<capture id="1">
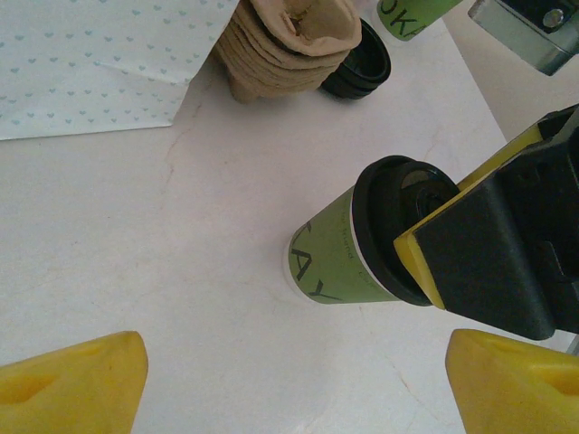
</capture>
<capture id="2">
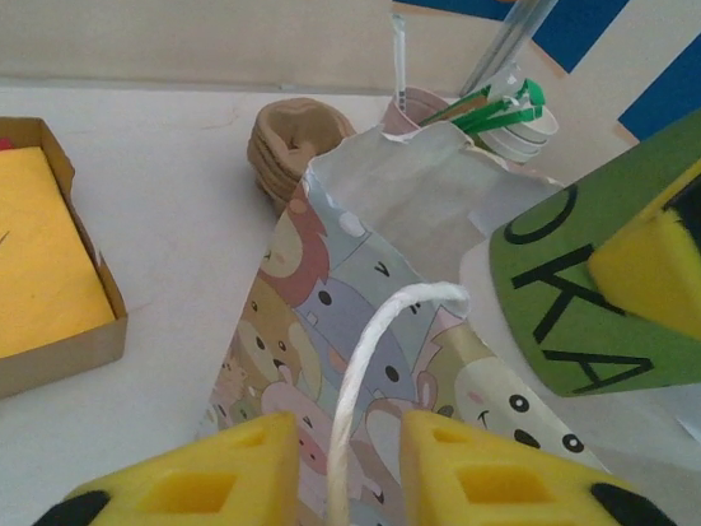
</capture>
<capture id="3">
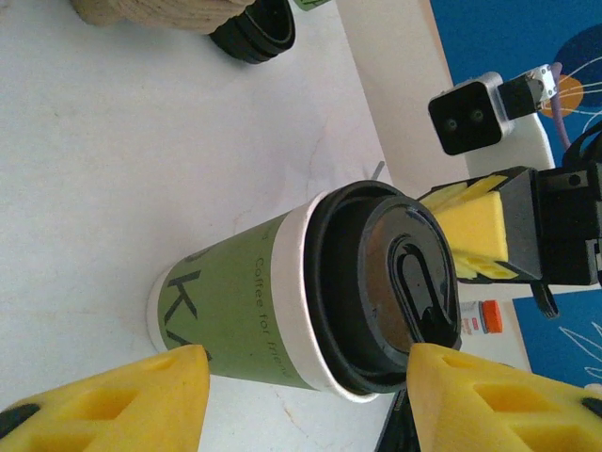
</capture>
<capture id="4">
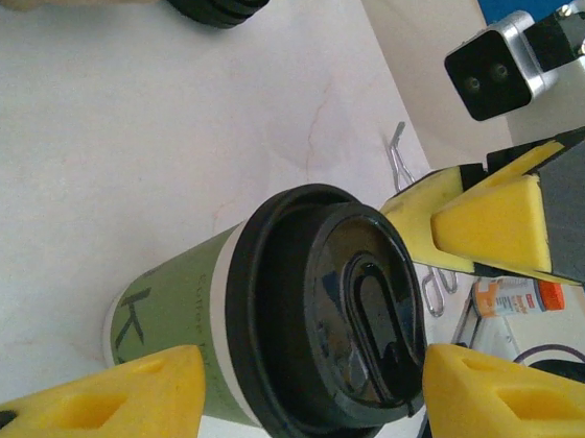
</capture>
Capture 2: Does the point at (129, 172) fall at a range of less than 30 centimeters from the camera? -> No.
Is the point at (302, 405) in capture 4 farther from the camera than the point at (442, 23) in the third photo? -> No.
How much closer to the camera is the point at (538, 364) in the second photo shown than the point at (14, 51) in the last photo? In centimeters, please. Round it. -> 3 centimeters.
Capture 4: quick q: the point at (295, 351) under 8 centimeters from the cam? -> No.
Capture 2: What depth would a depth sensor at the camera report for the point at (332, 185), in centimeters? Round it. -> 20 centimeters.
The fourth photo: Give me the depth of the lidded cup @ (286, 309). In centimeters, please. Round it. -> 11 centimeters.
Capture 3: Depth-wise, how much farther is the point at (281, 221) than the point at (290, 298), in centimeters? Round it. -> 2 centimeters.
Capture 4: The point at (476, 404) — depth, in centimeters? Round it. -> 6 centimeters.
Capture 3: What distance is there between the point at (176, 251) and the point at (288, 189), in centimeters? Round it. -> 14 centimeters.
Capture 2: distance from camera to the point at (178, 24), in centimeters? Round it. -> 56 centimeters.
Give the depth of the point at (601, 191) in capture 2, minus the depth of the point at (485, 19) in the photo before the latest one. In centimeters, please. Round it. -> -41 centimeters.
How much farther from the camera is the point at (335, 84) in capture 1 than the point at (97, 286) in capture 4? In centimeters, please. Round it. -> 16 centimeters.
